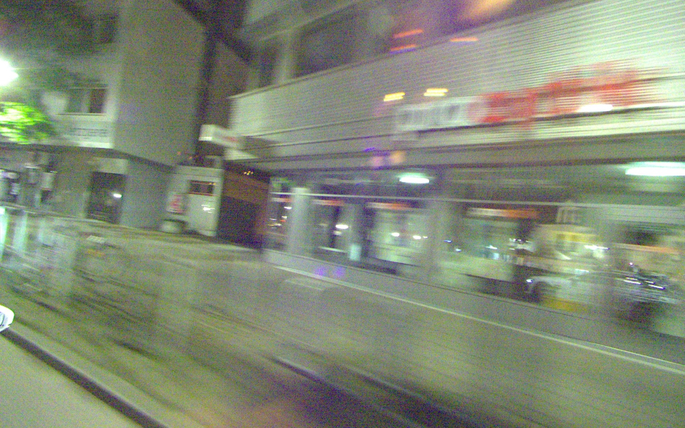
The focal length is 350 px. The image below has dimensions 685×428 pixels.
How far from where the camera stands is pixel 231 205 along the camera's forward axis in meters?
18.4

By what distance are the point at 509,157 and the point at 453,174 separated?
5.12ft

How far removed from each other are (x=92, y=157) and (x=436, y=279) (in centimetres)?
1744

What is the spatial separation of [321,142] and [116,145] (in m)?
12.0

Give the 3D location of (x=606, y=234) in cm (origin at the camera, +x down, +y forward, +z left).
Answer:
(17, 577, -430)

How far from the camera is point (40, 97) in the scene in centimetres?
1695

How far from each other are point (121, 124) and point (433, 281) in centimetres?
1521

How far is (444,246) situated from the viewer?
25.0ft

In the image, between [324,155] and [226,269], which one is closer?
[324,155]

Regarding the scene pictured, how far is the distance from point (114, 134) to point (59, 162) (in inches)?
189

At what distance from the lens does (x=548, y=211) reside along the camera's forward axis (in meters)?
1.99

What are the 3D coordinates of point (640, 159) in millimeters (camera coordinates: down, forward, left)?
(-979, 5561, -4678)

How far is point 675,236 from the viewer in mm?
7728

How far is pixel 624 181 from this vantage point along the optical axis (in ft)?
23.0

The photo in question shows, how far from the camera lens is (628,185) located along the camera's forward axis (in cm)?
729

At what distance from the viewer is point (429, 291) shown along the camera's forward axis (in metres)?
7.62

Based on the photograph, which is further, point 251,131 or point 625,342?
point 251,131

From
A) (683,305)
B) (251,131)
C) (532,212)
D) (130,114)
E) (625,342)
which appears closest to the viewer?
(532,212)

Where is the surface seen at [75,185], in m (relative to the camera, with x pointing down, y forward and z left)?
(-1.78, 17.22, 13.14)

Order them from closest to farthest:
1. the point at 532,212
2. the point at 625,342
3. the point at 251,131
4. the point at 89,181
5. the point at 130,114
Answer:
the point at 532,212 → the point at 625,342 → the point at 251,131 → the point at 130,114 → the point at 89,181

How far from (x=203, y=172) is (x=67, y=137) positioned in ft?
19.6

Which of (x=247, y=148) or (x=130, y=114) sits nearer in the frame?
(x=247, y=148)

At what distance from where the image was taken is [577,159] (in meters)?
6.06
